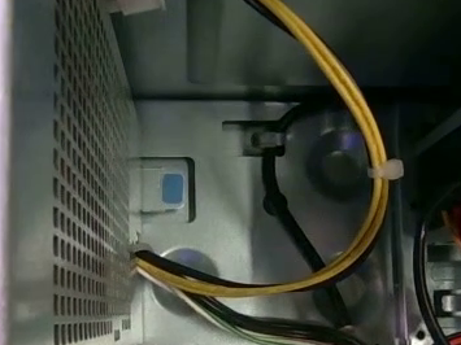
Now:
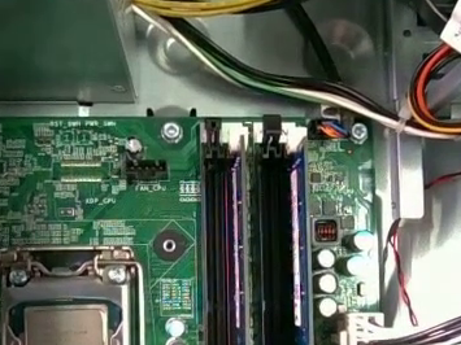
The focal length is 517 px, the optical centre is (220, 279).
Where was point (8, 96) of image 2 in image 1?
out of view
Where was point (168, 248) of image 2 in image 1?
out of view
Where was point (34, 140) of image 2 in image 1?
out of view
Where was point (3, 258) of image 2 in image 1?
out of view
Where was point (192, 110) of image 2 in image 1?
out of view
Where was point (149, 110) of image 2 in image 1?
out of view
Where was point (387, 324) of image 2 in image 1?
out of view
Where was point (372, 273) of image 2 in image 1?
out of view
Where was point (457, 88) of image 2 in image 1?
out of view
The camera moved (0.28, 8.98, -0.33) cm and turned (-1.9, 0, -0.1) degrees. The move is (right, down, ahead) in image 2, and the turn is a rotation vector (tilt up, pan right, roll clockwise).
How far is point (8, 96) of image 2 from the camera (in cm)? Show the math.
Match in image 1: out of view, so can't triangulate
Depth by eye ≈ 19.6 cm
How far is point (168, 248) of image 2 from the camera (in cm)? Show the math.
Match in image 1: out of view, so can't triangulate
Depth by eye ≈ 19.5 cm
